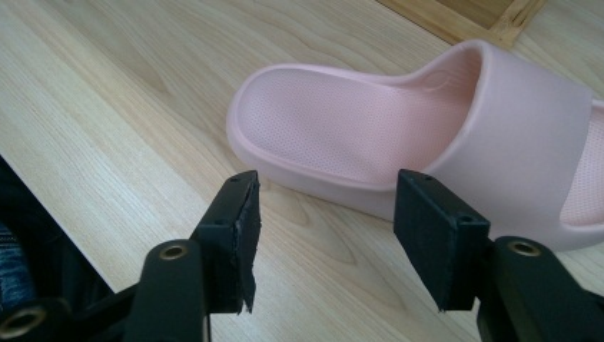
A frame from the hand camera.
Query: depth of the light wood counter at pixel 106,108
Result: around 0.246 m
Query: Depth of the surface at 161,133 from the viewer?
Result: around 0.237 m
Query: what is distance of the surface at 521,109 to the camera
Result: around 0.148 m
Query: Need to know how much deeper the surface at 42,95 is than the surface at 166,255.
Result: around 0.186 m
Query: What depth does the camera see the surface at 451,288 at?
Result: around 0.075 m
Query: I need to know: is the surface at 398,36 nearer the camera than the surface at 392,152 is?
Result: no
